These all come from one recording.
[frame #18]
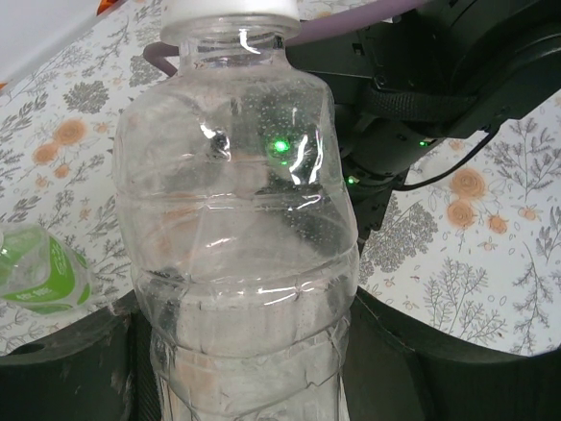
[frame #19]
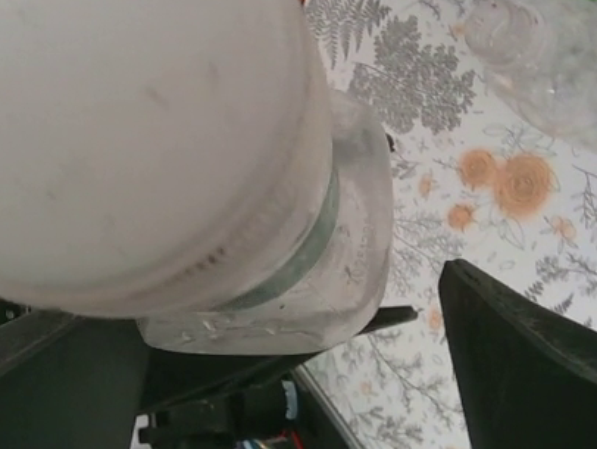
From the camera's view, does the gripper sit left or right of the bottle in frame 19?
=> Left.
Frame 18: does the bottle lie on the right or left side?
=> Left.
